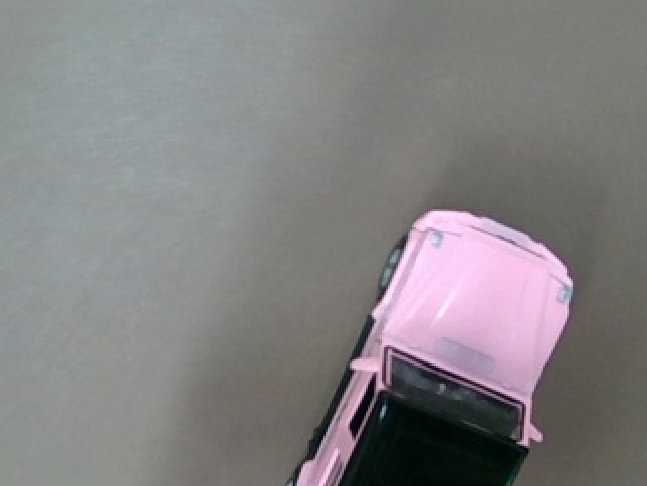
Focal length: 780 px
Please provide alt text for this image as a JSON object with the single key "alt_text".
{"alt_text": "A pink toy vehicle with a black roof on a plain grey surface, seen from above."}

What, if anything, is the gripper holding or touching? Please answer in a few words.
Nothing visible; no gripper in view.

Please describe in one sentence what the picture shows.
The picture shows a pink toy vehicle with a black roof, partly cut off by the bottom edge, resting on a plain grey surface.

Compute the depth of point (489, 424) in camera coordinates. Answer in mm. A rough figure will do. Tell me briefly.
Around 199 mm.

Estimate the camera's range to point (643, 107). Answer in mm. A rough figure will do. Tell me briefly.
Roughly 240 mm from the viewpoint.

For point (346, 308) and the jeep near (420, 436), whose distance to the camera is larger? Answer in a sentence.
The more distant is point (346, 308).

